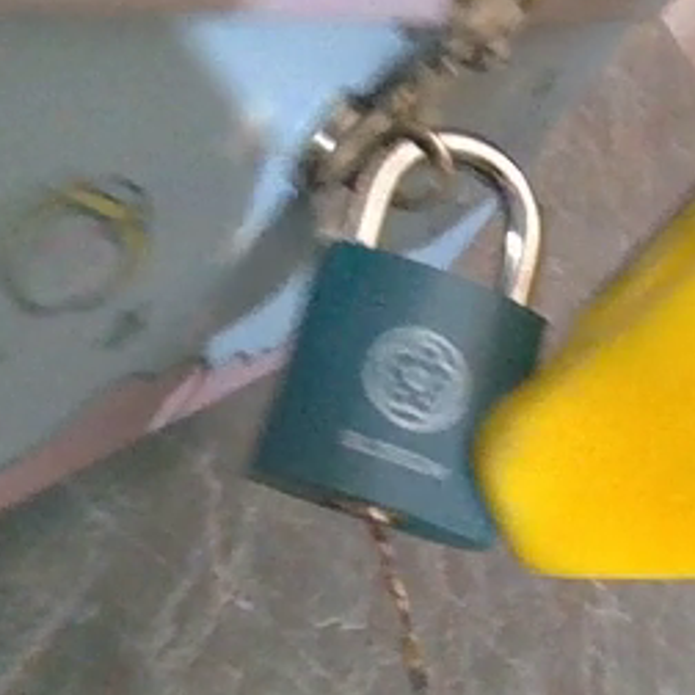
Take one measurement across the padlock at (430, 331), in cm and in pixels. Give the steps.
Physical size: about 2.2 cm
Endpoints: (313, 293), (533, 364)
Apparent size = sqrt((533 - 313)^2 + (364 - 293)^2) = 231 px
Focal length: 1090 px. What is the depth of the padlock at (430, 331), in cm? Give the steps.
Distance from the camera = focal length * physical size / apparent size = 1090 * 2.2 / 231 = 10.4 cm
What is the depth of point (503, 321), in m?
0.100
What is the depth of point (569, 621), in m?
0.253
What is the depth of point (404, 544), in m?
0.218
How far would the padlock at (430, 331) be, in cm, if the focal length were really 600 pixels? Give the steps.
Distance from the camera = focal length * physical size / apparent size = 600 * 2.2 / 231 = 5.7 cm
